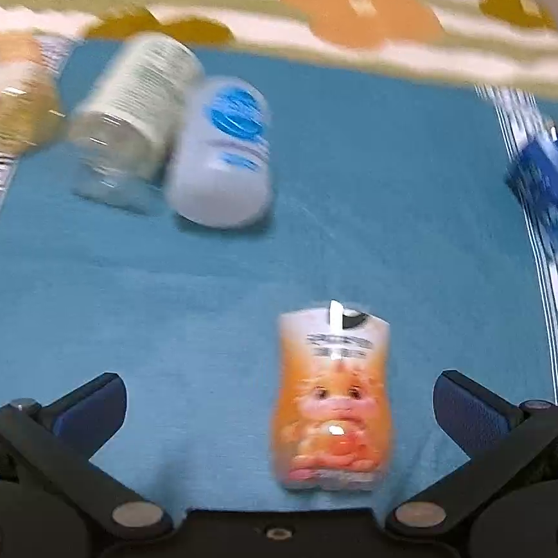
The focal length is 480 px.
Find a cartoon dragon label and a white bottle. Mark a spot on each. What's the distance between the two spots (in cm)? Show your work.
Cartoon dragon label: at (332, 401), depth ≈ 20.5 cm
White bottle: at (224, 157), depth ≈ 25.4 cm
Difference in the image plane ≈ 13.0 cm
Depth difference = 25.4 − 20.5 = 4.9 cm
Distance = √(difference in the image plane² + depth difference²) = √(13.0² + 4.9²) = 13.9 cm
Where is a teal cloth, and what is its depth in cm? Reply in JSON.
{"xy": [353, 207], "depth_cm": 32.3}
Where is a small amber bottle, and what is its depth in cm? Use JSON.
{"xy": [19, 98], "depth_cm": 27.3}
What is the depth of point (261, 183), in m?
0.267
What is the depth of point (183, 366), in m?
0.262
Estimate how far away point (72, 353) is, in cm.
25.6
